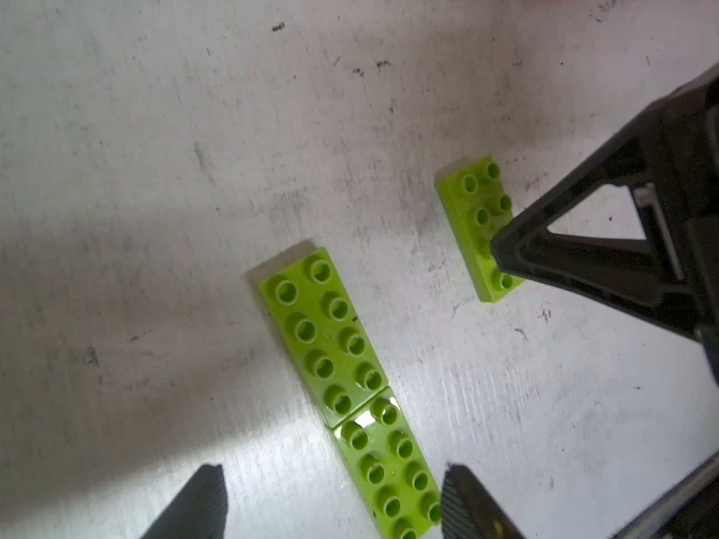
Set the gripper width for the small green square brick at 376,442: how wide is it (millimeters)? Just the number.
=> 32
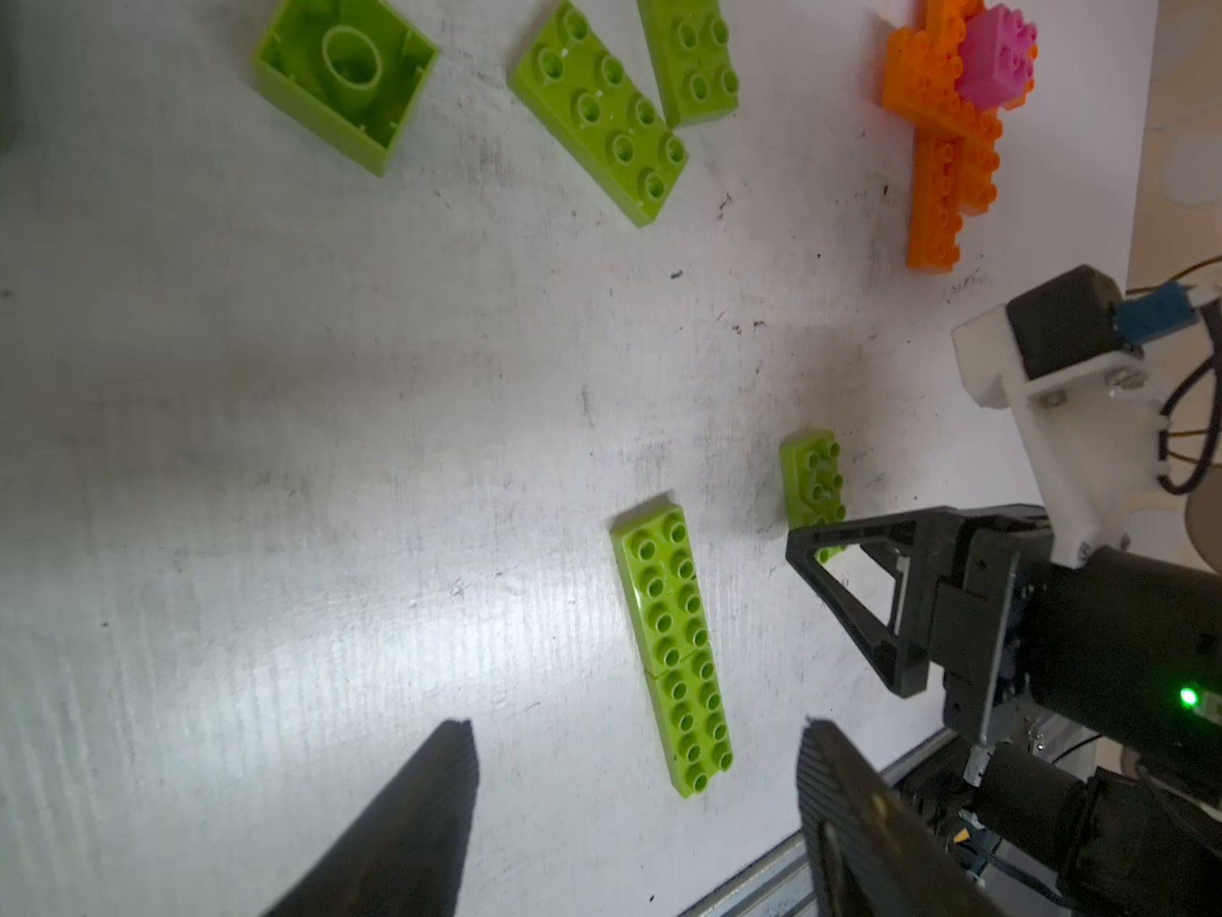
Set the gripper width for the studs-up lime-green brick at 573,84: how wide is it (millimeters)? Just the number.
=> 33
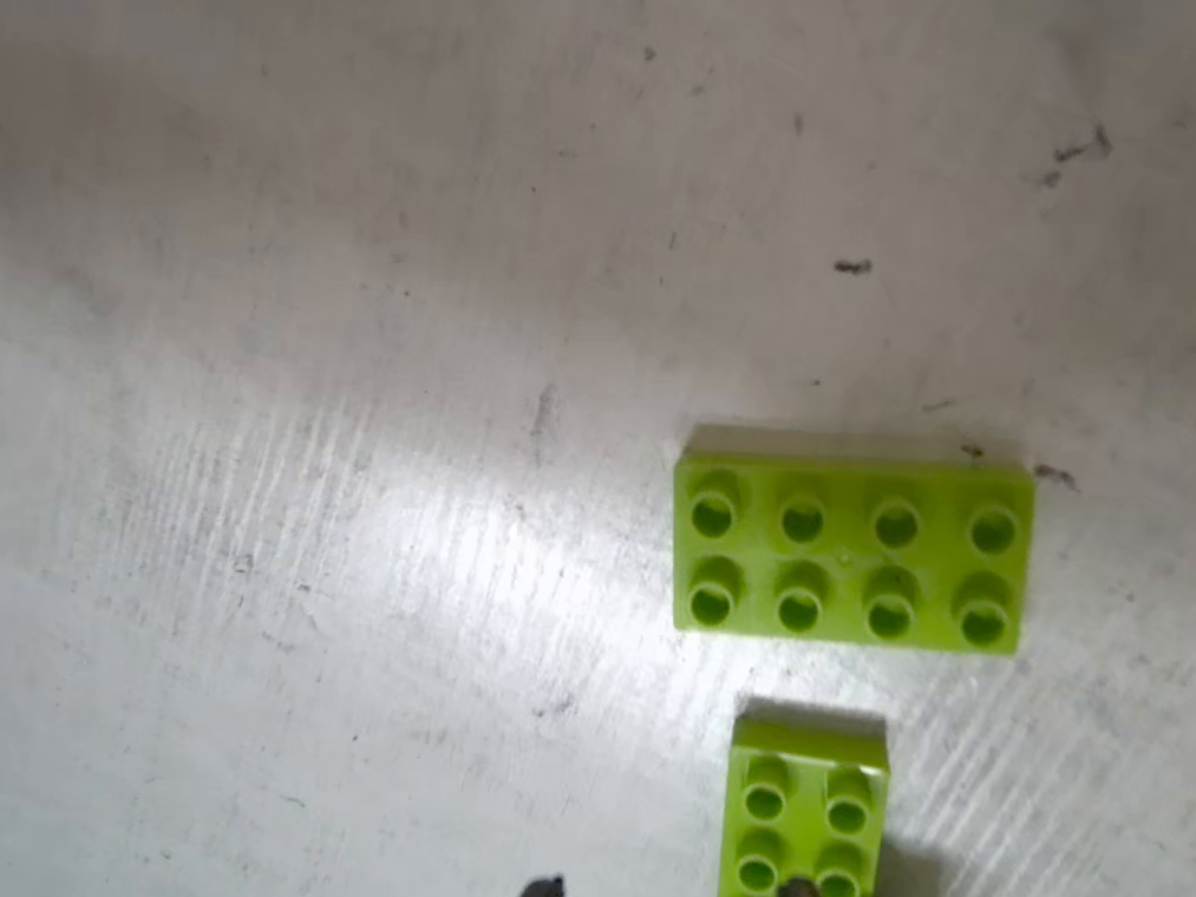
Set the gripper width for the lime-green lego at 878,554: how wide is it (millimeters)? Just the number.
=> 32
